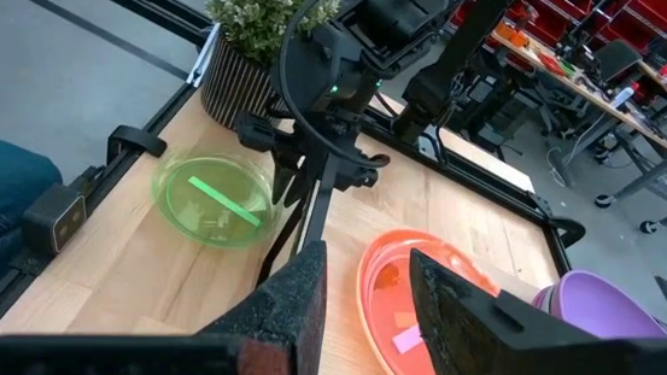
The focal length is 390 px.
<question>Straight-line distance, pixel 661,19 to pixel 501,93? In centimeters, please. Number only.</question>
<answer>223.6</answer>
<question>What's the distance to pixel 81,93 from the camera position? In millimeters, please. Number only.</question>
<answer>1507</answer>
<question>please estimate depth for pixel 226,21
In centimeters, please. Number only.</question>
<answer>45.6</answer>
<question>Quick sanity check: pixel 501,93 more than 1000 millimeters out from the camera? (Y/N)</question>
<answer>Y</answer>
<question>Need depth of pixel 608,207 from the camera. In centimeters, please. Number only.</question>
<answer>324.2</answer>
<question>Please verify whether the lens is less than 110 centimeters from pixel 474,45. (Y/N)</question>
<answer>Y</answer>
